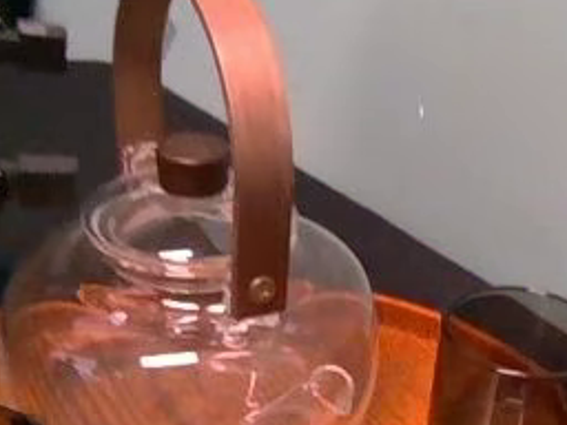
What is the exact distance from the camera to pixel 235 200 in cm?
26.5

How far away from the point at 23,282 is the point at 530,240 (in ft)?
0.857

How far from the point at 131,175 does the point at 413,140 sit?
238 mm

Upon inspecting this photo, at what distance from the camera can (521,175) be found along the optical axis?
46.2 centimetres

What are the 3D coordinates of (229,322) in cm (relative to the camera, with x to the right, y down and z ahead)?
(-1.7, 3.6, 29.1)

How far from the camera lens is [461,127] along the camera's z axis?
495 millimetres

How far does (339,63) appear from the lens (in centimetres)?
57.9

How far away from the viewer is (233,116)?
25.9 centimetres

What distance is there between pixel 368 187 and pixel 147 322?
0.998 feet

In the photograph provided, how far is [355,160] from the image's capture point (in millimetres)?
584

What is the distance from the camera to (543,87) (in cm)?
43.9

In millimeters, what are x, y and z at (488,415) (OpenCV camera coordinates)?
(77, 76, 318)

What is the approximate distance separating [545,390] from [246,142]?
14.2 cm

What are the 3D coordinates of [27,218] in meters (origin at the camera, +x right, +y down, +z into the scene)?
(-0.146, 0.005, 0.550)

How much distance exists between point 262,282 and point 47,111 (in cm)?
48.6

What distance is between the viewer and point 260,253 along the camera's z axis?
0.896ft

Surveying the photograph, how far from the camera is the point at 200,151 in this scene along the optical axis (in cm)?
31.6

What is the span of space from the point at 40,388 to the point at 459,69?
0.291m
